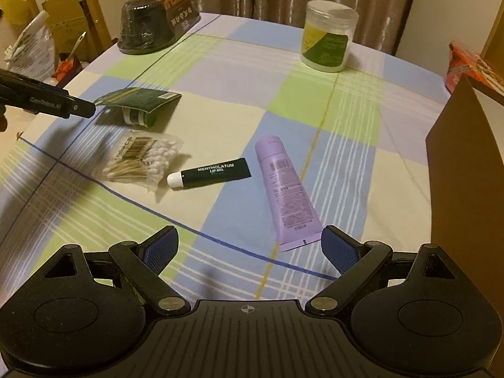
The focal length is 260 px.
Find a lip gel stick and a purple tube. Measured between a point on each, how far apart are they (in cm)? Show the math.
Lip gel stick: pixel (210, 172), depth ≈ 25.6 cm
Purple tube: pixel (286, 194), depth ≈ 23.5 cm
Gap across the image ≈ 7.5 cm
Depth gap = 25.6 − 23.5 = 2.1 cm
Straight-line distance = √(gap across the image² + depth gap²) = √(7.5² + 2.1²) = 7.8 cm
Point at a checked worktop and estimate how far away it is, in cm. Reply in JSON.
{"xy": [213, 72], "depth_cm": 37.5}
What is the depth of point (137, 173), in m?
0.250
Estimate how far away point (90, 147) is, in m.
0.286
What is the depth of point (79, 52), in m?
0.871
